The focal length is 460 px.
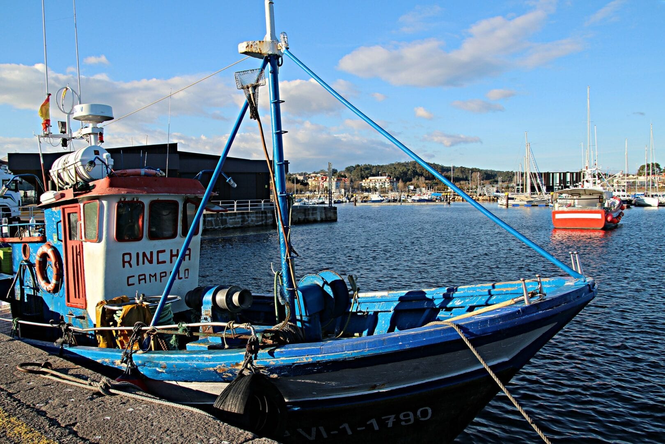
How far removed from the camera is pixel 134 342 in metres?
7.18

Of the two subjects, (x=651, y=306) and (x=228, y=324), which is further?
(x=651, y=306)

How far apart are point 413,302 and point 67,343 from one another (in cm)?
638

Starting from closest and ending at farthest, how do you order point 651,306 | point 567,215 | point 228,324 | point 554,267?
point 228,324 → point 651,306 → point 554,267 → point 567,215

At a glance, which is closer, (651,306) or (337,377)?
(337,377)

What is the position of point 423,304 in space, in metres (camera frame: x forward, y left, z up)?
(9.14, -1.79, -1.63)

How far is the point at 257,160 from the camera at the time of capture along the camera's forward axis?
62.1 meters

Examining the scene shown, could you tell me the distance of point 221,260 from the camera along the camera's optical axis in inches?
1223

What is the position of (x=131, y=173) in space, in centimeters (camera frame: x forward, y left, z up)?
(893, 387, 94)

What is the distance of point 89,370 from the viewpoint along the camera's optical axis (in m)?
7.09

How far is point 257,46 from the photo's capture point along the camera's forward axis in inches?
291

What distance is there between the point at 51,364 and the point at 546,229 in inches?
2050

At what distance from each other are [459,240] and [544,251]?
34220 mm

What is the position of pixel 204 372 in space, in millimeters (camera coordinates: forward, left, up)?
(6477, 1783, -2098)

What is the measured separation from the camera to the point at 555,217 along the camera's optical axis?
48969 millimetres

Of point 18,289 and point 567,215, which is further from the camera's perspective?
point 567,215

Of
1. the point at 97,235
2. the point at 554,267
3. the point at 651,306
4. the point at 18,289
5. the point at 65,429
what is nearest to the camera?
the point at 65,429

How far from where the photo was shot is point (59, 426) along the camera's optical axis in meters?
5.25

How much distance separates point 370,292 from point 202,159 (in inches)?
1962

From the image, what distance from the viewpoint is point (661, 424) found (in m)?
8.91

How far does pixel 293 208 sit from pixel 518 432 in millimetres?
55201

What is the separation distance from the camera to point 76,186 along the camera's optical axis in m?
8.57

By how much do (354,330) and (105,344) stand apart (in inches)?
184
